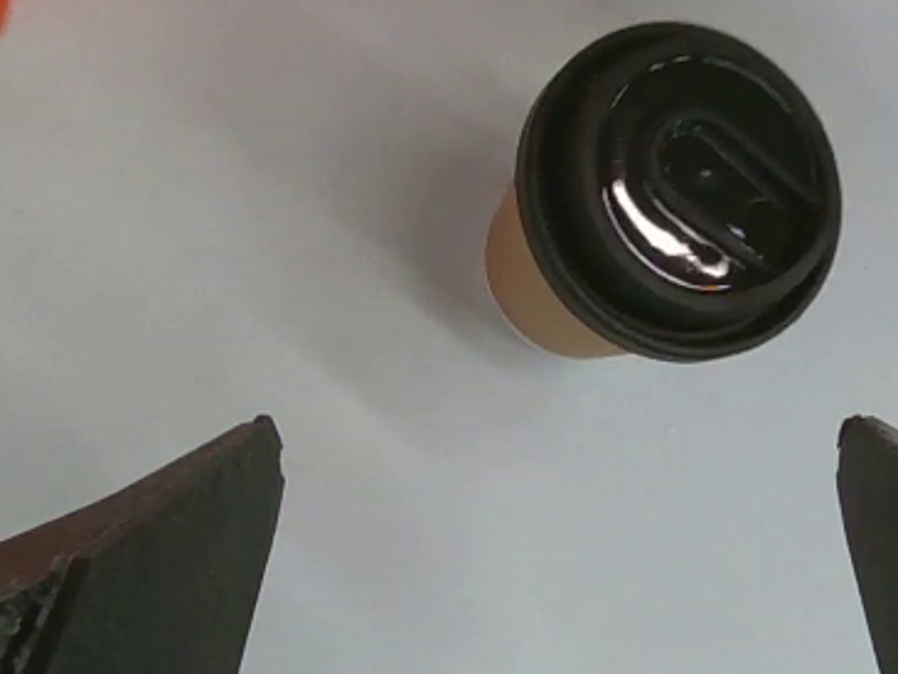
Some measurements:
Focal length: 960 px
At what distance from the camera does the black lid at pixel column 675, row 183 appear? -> ~234 millimeters
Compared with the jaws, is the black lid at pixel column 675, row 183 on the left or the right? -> right
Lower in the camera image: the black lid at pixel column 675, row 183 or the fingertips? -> the fingertips
